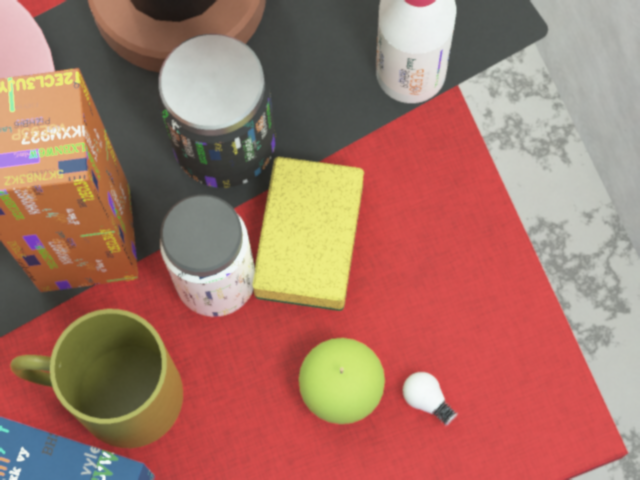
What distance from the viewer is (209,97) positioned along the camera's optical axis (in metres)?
0.95

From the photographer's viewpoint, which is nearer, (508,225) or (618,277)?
(508,225)

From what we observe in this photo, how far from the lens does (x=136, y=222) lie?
1.05m

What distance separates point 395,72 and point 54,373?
1.110 ft

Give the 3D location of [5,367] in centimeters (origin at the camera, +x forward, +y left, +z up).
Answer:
(101.6, 23.3, -9.4)

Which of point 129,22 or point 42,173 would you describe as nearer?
point 42,173

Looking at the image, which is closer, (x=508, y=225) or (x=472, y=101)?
(x=508, y=225)

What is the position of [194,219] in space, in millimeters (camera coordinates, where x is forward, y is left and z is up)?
(929, 85, 14)

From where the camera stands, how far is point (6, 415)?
1.00m

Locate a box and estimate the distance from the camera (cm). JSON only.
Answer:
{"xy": [62, 185], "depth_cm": 83.5}

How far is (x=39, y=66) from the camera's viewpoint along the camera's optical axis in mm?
1072

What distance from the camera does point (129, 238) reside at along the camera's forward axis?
1.01 metres

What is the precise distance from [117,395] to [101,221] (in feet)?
0.53

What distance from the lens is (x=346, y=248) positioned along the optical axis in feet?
3.30

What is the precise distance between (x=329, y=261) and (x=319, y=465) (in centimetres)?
14.8

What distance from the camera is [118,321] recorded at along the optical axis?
94.6cm

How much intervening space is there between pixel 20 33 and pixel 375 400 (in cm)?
40.7

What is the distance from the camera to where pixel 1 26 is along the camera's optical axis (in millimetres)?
1088

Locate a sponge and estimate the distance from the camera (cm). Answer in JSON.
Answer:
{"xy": [308, 234], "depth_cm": 100.9}
